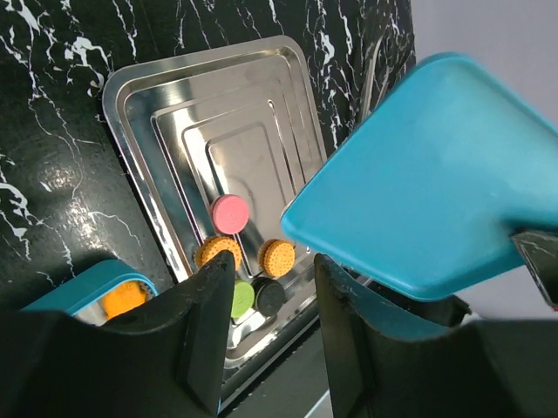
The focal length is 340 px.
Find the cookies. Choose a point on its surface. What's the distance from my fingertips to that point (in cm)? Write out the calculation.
Where the fingertips would meet: pixel (275, 256), depth: about 14.9 cm
Cookies: pixel (231, 213), depth: about 38.3 cm
Forward = object depth - fingertip depth = 38.3 - 14.9 = 23.4 cm
Right of the fingertips: about -5.3 cm
Down from the fingertips: about -1.8 cm
Straight-line distance = sqrt(forward^2 + right^2 + down^2) = sqrt(23.4^2 + (-5.3)^2 + (-1.8)^2) = 24.1 cm
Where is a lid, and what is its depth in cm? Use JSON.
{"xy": [418, 209], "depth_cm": 23.1}
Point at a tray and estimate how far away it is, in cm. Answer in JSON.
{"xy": [175, 104], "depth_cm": 33.3}
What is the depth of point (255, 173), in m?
0.410
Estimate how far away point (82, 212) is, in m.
0.288
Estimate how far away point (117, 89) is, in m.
0.286
